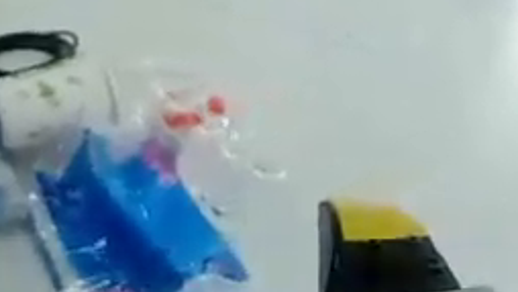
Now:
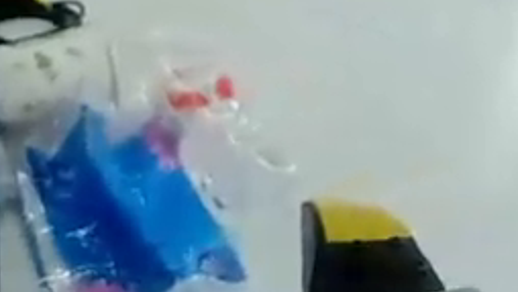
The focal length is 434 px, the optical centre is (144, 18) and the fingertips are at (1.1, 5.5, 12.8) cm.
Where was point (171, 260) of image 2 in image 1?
[178, 263]
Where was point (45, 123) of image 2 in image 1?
[50, 148]
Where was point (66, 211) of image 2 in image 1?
[77, 228]
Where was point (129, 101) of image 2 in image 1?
[127, 122]
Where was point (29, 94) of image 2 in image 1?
[34, 122]
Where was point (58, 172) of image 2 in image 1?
[66, 192]
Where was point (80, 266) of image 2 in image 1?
[94, 276]
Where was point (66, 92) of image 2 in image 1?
[69, 118]
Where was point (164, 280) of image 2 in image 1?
[172, 283]
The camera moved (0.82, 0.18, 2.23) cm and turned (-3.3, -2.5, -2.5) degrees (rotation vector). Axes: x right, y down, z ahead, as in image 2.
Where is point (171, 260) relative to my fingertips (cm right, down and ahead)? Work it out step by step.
Match in image 1: (178, 263)
Lens distortion: too large to triangulate
Depth ≈ 17.3 cm
Right of the camera ≈ 1.2 cm
Down from the camera ≈ 10.9 cm
Offset = (right, down, depth) − fingertips = (1.2, 10.9, 17.3) − (1.1, 5.5, 12.8) = (0.1, 5.4, 4.5) cm
Between the fingers? no
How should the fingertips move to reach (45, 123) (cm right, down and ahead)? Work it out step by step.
Match in image 1: (50, 148)
Lens distortion: too large to triangulate
Depth ≈ 27.0 cm
Right of the camera ≈ -6.4 cm
Down from the camera ≈ 6.8 cm
Offset = (right, down, depth) − fingertips = (-6.4, 6.8, 27.0) − (1.1, 5.5, 12.8) = (-7.5, 1.3, 14.2) cm
Between the fingers? no
